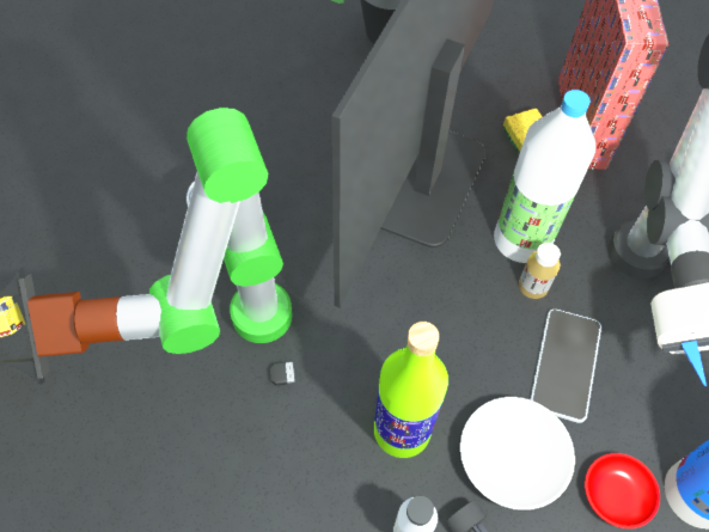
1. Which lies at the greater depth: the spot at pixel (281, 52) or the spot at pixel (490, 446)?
The spot at pixel (281, 52)
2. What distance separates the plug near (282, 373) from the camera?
Roughly 1.051 meters
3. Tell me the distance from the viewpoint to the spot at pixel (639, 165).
Roughly 1.250 meters
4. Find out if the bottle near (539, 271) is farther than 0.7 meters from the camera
Yes
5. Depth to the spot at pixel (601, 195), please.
Roughly 1.220 meters
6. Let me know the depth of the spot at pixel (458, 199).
Roughly 1.200 meters
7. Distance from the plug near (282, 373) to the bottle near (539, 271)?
Roughly 0.381 meters
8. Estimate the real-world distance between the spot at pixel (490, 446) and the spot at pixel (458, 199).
Roughly 0.389 meters
